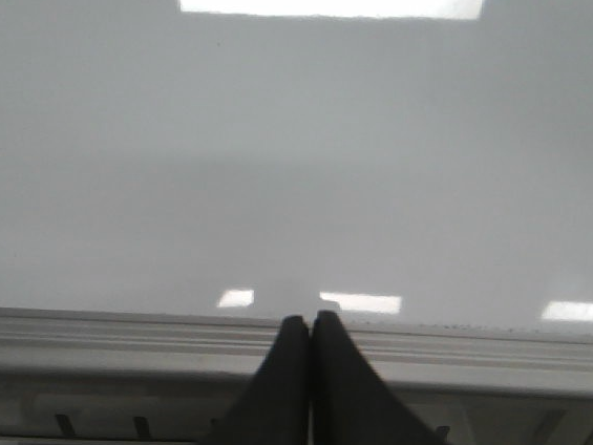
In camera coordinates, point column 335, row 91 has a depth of 7.3 inches.
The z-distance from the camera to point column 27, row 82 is 7.1 inches.
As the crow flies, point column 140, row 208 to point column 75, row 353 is 2.0 inches.
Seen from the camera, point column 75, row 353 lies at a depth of 6.5 inches.
